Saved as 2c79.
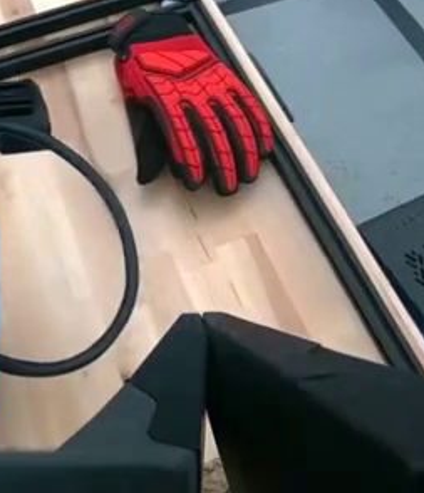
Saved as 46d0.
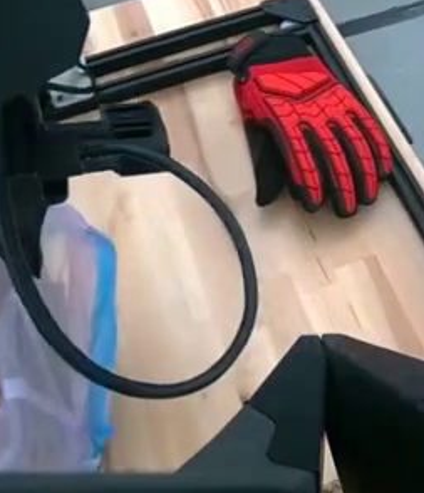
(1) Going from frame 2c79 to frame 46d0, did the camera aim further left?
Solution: yes
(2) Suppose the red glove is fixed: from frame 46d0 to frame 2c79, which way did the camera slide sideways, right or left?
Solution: right
